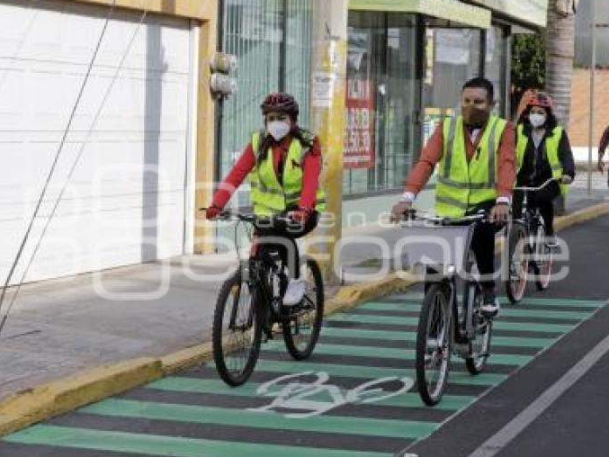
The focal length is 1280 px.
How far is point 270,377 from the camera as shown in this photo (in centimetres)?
867

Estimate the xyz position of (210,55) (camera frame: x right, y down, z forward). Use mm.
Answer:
(-1032, -1892, 13970)

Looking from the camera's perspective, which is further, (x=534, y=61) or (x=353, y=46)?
(x=534, y=61)

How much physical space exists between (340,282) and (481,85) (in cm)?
473

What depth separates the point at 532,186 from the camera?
1272cm

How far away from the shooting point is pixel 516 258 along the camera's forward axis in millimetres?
12130

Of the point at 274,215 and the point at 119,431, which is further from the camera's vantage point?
the point at 274,215

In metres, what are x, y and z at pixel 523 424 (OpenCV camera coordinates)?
(1.26, 1.13, 7.39)

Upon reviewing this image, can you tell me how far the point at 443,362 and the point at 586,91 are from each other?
33.5 m

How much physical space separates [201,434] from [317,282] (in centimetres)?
235

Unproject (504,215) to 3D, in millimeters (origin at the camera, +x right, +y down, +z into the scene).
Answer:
(1234, -81, 7938)

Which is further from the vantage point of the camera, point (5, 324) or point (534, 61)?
point (534, 61)

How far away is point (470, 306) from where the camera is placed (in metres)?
8.44

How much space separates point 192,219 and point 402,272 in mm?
2377

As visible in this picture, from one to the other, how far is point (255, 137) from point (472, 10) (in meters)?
11.9

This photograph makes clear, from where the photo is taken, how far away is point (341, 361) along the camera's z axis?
933cm

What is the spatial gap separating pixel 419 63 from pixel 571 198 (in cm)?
544

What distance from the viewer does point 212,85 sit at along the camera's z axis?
13.9 metres

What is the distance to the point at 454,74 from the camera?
23.3m

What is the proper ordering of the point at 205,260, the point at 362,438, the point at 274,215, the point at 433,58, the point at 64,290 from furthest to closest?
the point at 433,58, the point at 205,260, the point at 64,290, the point at 274,215, the point at 362,438

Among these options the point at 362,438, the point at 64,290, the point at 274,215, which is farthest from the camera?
the point at 64,290

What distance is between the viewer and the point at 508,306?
12127mm

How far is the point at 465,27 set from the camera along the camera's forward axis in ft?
75.4
